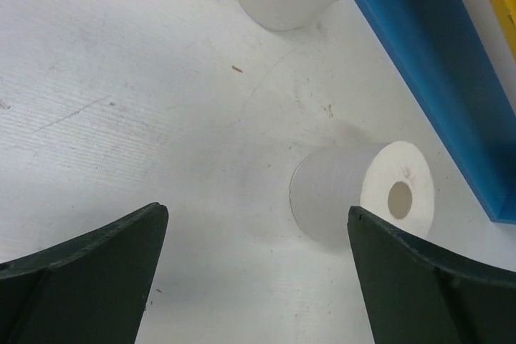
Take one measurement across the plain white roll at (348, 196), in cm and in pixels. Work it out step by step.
True size ~ 14.5 cm
Endpoints: (291, 203), (433, 186)
Size in pixels = sqrt((433 - 291)**2 + (203 - 186)**2) = 143 px
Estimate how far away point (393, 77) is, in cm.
43.9
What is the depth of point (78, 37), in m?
0.24
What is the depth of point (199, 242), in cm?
29.5
